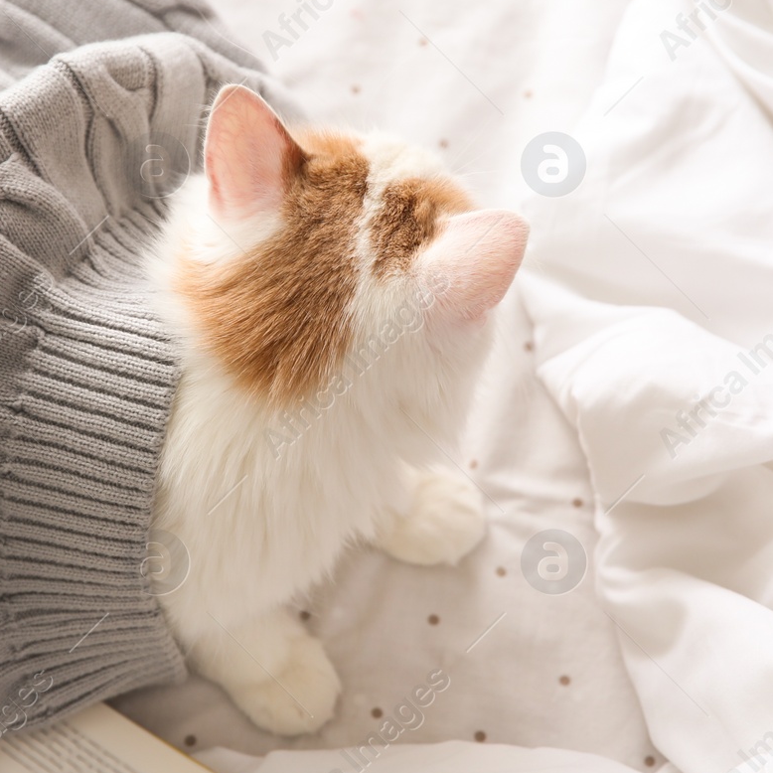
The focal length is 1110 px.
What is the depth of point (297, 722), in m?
0.444
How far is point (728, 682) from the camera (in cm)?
42.0
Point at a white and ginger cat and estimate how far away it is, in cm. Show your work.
Location: (315, 386)
Opposite edges: (267, 729), (348, 138)
Apparent size = √((348 − 267)² + (729 − 138)²) = 597 px
Actual size ≈ 19.0 cm
Depth = focal length × actual size ÷ apparent size = 1110 × 19.0 ÷ 597 = 35.3 cm
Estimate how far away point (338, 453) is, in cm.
35.7
